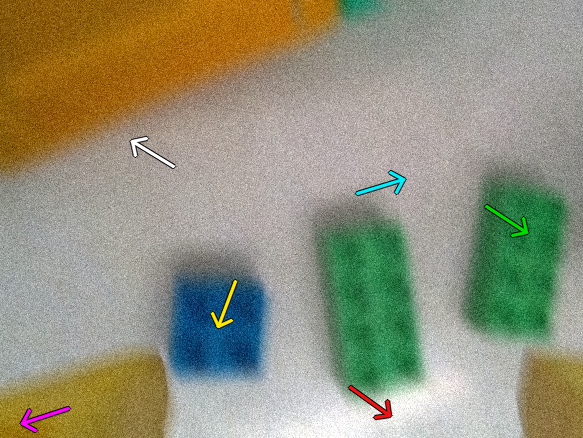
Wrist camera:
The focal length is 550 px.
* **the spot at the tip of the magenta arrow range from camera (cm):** 7.6
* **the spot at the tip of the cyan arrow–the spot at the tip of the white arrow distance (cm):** 11.0
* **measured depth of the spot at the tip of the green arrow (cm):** 22.1
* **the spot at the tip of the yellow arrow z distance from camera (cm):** 19.8
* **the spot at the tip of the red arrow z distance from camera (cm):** 23.7
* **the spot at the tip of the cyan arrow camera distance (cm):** 23.2
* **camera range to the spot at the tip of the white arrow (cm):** 20.6
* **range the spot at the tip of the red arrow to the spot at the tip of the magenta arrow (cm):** 18.8
